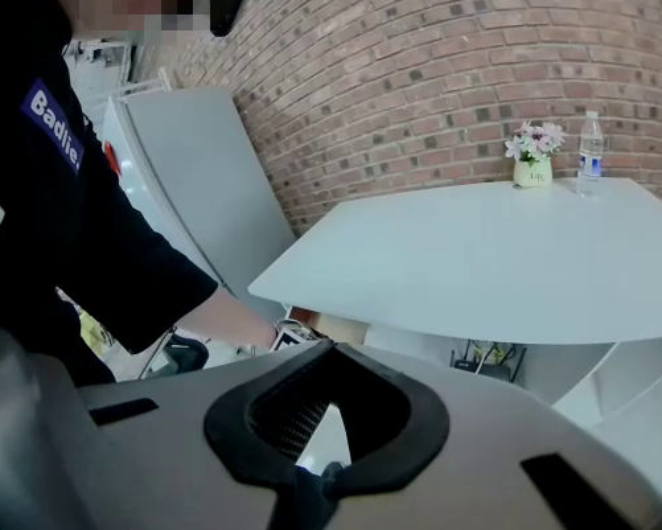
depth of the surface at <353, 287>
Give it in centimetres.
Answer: Its depth is about 41.8 centimetres.
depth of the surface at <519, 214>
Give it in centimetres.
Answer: Its depth is about 36.7 centimetres.
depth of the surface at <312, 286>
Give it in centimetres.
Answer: Its depth is about 47.4 centimetres.
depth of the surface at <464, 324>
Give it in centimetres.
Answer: Its depth is about 25.8 centimetres.
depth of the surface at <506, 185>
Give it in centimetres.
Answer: Its depth is about 48.2 centimetres.
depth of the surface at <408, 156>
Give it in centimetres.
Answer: Its depth is about 63.2 centimetres.
